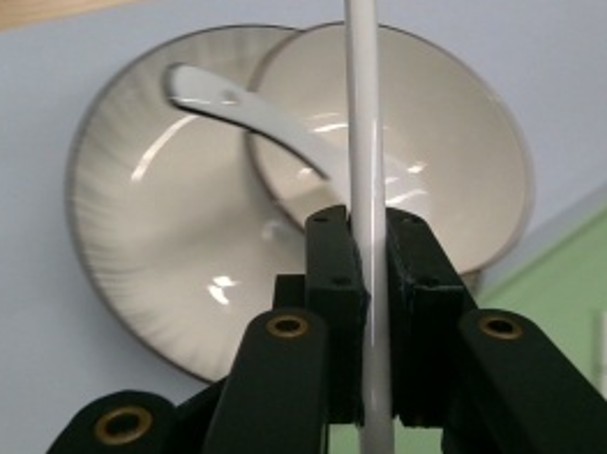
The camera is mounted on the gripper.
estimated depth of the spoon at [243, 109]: 164 mm
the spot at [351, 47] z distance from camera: 112 mm
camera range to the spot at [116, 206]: 214 mm
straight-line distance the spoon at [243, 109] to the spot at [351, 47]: 61 mm
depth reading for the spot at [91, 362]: 198 mm
